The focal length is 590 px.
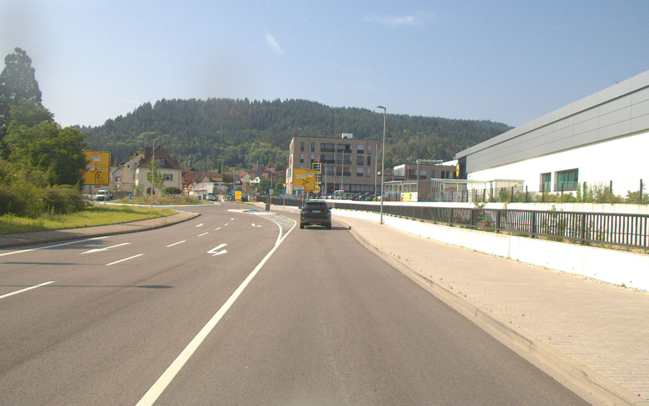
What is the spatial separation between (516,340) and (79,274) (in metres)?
9.44

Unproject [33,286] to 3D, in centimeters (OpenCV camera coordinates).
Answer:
(-532, 145, 1085)

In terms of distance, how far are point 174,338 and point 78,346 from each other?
1009mm

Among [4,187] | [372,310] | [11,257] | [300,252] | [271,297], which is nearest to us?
[372,310]

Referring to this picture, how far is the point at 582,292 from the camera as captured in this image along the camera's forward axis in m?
10.0

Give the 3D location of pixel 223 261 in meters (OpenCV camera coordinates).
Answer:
(-2.66, 1.48, 15.72)

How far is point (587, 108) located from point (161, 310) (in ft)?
124

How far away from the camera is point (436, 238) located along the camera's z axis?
960 inches

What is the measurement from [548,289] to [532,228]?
219 inches

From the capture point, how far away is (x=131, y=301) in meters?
9.14

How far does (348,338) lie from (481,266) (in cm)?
802

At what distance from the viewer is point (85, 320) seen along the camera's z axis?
7720 mm

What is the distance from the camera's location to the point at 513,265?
14.6m

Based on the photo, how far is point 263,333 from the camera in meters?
7.06

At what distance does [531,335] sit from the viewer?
662 cm

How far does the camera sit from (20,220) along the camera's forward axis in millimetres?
26654

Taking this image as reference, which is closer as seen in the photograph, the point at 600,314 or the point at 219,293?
the point at 600,314

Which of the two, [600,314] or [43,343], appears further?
[600,314]

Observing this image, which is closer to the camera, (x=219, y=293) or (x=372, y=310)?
(x=372, y=310)

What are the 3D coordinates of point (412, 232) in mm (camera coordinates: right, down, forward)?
(4399, 1388, 29491)

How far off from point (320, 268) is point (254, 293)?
13.6 feet

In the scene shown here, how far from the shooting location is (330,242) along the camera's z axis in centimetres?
2371

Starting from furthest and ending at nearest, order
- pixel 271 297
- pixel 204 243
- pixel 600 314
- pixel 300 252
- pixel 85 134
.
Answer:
pixel 85 134 > pixel 204 243 > pixel 300 252 > pixel 271 297 > pixel 600 314
